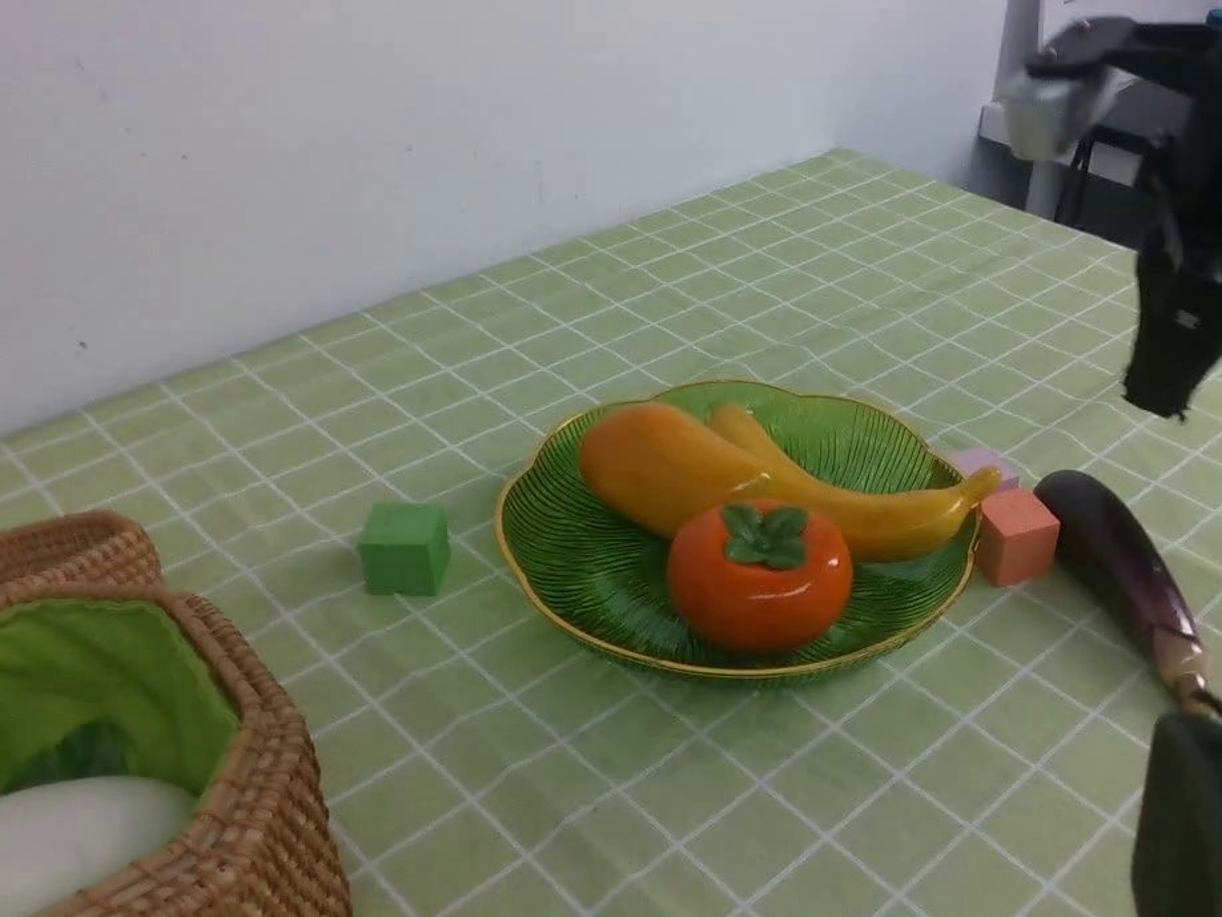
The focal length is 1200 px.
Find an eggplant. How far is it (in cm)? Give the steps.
Pixel: (1108, 554)
Edge pixels: (1108, 610), (1163, 562)
Size in pixels = sqrt((1163 - 1108)^2 + (610 - 562)^2) = 73 px
Actual size ≈ 3.5 cm
Distance from the camera = focal length * actual size / size in pixels = 1200 * 3.5 / 73 = 57.5 cm
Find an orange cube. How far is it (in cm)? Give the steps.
Pixel: (1018, 523)
Edge pixels: (1011, 585), (1024, 488)
Size in pixels = sqrt((1024 - 1011)^2 + (585 - 488)^2) = 98 px
Actual size ≈ 5.0 cm
Distance from the camera = focal length * actual size / size in pixels = 1200 * 5.0 / 98 = 61.2 cm
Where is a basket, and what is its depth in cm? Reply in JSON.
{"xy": [238, 893], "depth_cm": 33.7}
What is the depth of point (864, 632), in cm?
57.0
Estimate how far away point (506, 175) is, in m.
0.838
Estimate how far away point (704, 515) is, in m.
0.557
